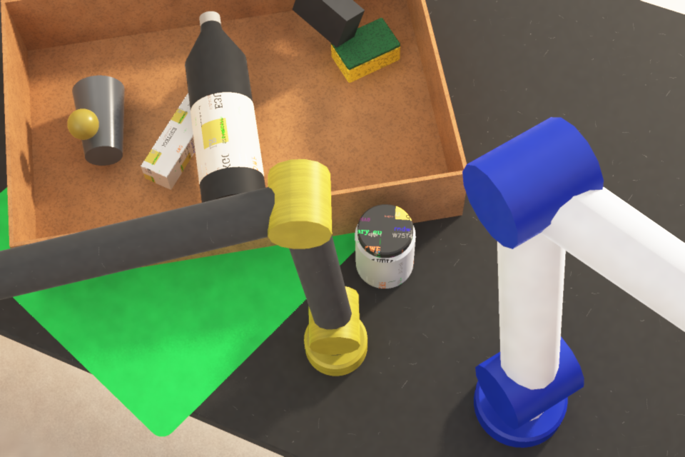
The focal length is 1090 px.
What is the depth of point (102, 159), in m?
1.556
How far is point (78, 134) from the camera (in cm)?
150.2
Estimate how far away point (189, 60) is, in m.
1.532
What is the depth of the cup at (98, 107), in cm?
156.8
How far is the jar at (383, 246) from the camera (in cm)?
140.4
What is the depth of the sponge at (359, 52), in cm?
161.8
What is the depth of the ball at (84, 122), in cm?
152.6
